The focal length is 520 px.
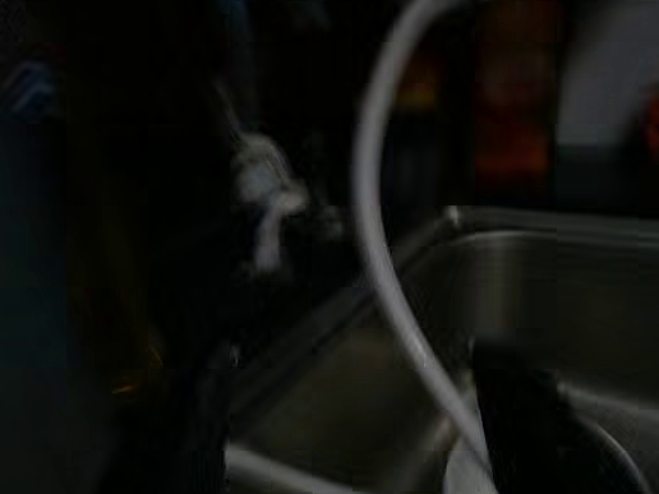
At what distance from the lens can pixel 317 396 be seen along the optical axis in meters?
0.38

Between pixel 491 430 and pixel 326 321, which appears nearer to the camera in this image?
pixel 491 430

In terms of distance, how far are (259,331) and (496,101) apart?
0.40 m

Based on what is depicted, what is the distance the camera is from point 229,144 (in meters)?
0.38

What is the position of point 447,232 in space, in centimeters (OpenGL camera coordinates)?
(12.5, 1.4, -55.5)

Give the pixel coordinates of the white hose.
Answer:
(377, 257)

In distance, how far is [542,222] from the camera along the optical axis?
0.54 metres

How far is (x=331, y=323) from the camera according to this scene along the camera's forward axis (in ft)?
1.29

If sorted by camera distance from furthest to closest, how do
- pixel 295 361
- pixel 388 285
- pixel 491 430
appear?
pixel 295 361 > pixel 388 285 > pixel 491 430

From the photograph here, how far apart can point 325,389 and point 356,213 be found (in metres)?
0.16

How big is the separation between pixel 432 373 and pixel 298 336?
5.13 inches

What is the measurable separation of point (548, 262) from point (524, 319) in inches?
2.89

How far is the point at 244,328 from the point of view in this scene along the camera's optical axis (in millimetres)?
360

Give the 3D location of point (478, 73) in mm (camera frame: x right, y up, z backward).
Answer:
(166, 194, -592)

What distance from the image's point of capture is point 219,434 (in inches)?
3.46

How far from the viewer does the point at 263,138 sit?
1.262 feet

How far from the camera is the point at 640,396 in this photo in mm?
543
